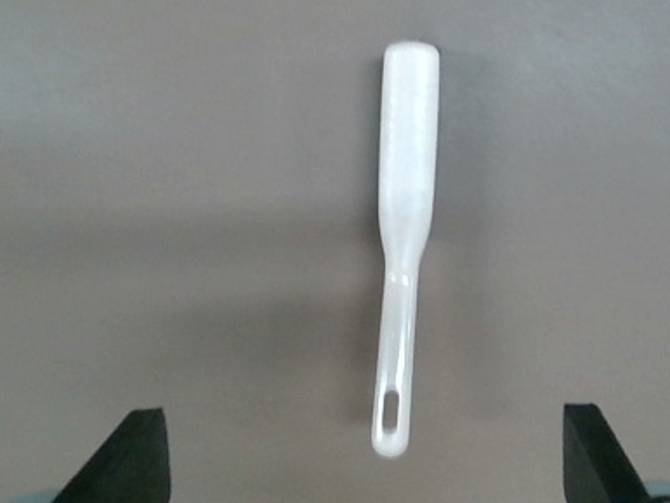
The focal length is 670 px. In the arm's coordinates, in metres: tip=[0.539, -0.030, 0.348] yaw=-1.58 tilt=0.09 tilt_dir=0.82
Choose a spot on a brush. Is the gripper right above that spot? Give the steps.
Brush: pixel (403, 248)
Going straight down, the gripper lands at: (420, 233)
Error right in the picture ≈ -0.012 m
Error up in the picture ≈ -0.011 m
Picture right, in the arm's axes = (cos(yaw), sin(yaw)) = (cos(-1.58), sin(-1.58)) = (-0.009, -1.000)
Picture up, in the arm's axes = (-sin(yaw), cos(yaw)) = (1.000, -0.009)
Move = error right × picture right + error up × picture up = -0.012 × (-0.009, -1.000) + (-0.011) × (1.000, -0.009) = (-0.011, 0.012) m
Target = tip + move = (0.539, -0.030) + (-0.011, 0.012) = (0.528, -0.018) m
Length of the move = √((-0.011)² + 0.012²) = 0.016 m
Lined up (within 0.02 m)? 0.016 < 0.02, so yes
